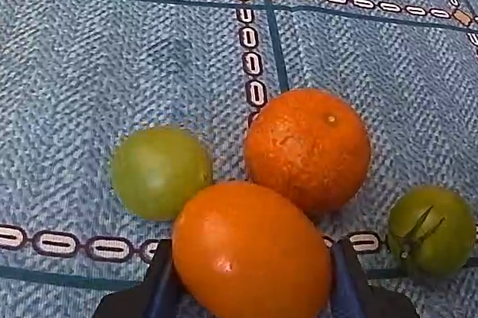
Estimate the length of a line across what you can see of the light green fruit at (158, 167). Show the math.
True span: about 2.9 cm
Endpoints: (121, 204), (194, 134)
Span in the image = sqrt((194 - 121)^2 + (204 - 134)^2) = 101 px
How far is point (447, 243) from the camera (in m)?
0.13
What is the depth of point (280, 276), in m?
0.10
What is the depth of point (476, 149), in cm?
18.3
